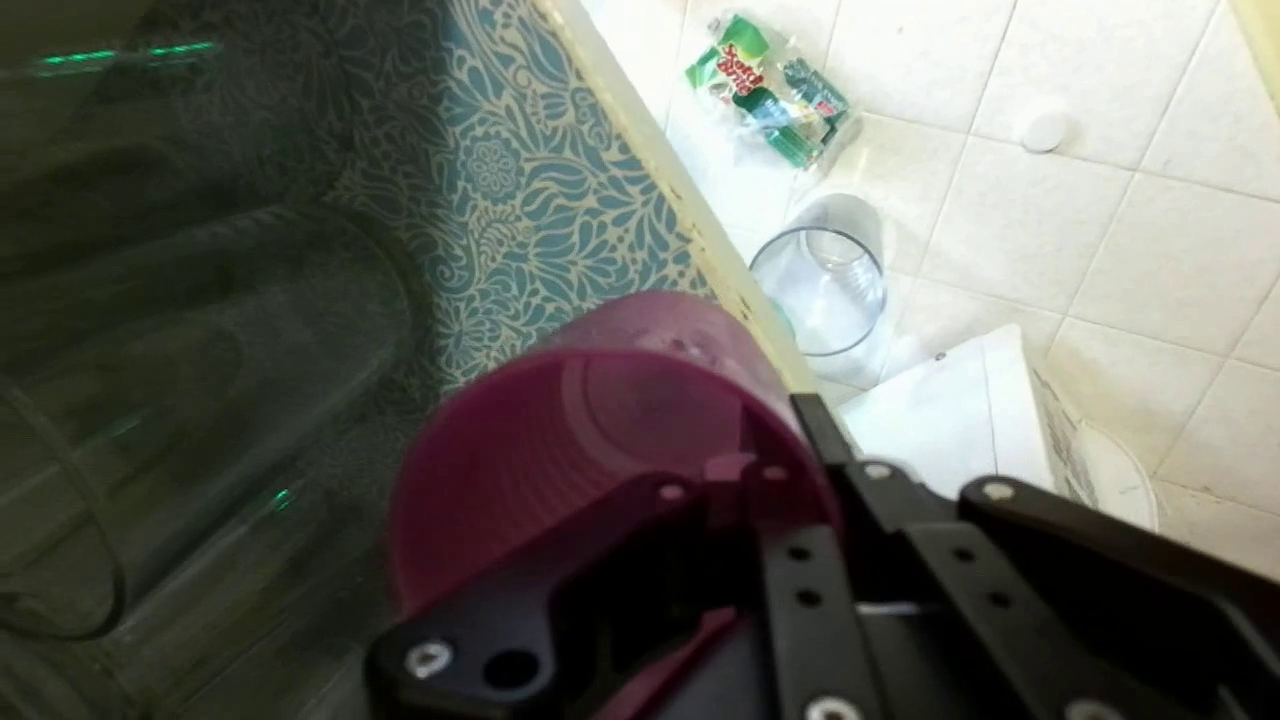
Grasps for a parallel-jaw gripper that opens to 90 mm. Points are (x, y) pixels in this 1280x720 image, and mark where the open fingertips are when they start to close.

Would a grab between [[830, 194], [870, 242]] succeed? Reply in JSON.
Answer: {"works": false, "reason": "slips"}

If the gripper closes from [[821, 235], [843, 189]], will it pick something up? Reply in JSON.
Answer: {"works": true}

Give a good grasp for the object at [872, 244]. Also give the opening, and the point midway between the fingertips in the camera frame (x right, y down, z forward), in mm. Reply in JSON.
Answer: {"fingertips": [[840, 247], [861, 187]], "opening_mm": 47, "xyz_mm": [150, -105, 536]}

